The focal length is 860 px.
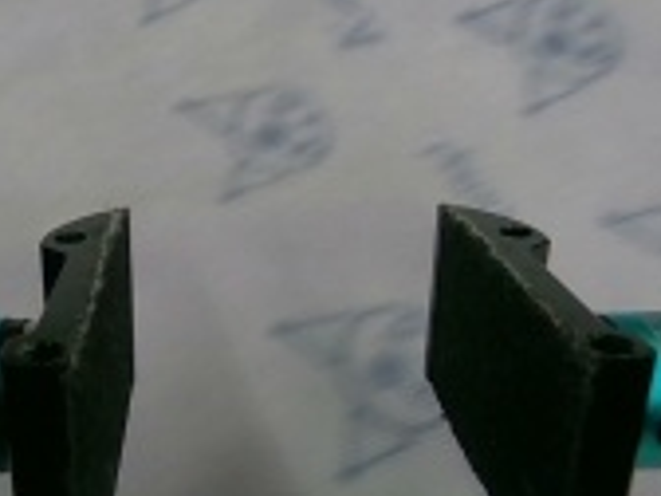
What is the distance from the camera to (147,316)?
6.92 inches

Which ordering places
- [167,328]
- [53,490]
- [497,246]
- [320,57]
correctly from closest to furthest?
[53,490]
[497,246]
[167,328]
[320,57]

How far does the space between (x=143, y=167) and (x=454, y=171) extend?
0.070 meters

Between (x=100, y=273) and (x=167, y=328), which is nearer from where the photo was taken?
(x=100, y=273)

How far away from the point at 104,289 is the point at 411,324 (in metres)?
0.098

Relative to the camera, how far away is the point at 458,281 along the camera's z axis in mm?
109

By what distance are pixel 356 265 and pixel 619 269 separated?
0.172 feet

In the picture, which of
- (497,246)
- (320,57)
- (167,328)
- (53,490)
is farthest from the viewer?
(320,57)

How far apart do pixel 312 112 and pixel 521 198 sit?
51mm

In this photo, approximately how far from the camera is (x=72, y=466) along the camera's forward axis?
0.074 metres

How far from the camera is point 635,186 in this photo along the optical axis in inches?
7.64

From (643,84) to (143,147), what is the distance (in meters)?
0.116

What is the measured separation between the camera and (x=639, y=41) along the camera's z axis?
8.52 inches

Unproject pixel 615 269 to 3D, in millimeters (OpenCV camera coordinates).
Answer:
(56, 4, 183)

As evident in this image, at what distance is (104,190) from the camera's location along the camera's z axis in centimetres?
19.2

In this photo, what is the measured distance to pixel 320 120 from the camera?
203mm

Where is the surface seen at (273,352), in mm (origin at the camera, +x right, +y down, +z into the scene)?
(-12, 21, 172)

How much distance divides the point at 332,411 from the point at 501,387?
0.078 metres

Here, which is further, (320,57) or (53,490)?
(320,57)

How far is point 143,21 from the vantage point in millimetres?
219

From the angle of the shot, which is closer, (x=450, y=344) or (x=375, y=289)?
(x=450, y=344)

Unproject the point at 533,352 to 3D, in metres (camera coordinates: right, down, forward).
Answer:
(0.019, 0.010, 0.087)

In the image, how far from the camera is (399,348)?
0.572ft
